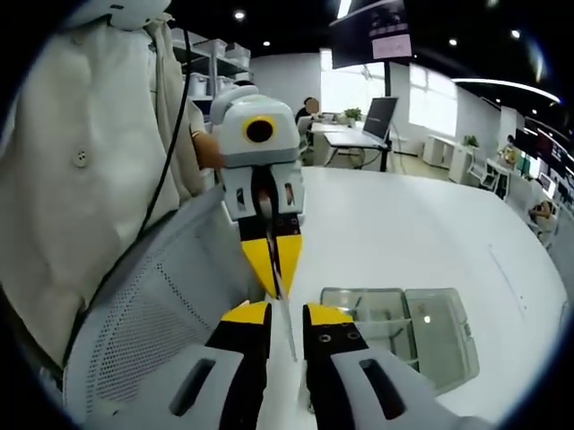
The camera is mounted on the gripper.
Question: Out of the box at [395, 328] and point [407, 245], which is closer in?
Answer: the box at [395, 328]

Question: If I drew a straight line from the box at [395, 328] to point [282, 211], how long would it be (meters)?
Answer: 0.20 meters

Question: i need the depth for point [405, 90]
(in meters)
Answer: 3.15 meters

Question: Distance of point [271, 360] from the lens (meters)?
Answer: 0.19 meters

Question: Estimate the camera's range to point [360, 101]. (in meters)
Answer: 3.63 meters

